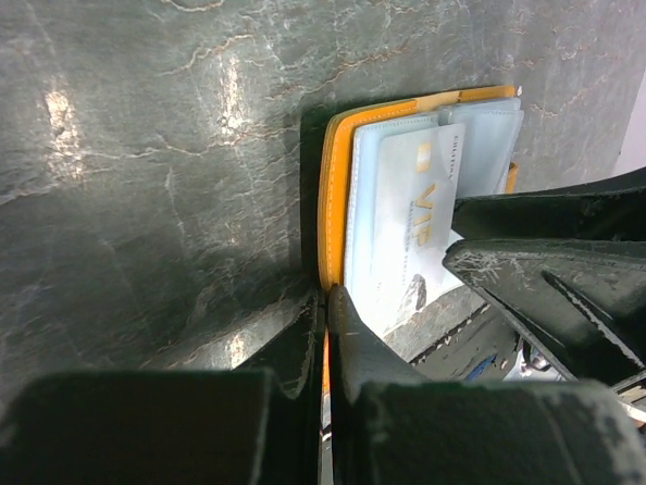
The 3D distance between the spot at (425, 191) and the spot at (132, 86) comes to 4.5 inches.
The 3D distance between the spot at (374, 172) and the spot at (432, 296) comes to 3.2 inches.
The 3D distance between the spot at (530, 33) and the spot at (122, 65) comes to 9.2 inches.
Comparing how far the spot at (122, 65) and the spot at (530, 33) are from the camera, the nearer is the spot at (122, 65).
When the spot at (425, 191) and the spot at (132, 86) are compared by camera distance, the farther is the spot at (425, 191).
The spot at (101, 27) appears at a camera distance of 3.3 inches.
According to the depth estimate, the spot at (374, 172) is 5.7 inches from the camera.
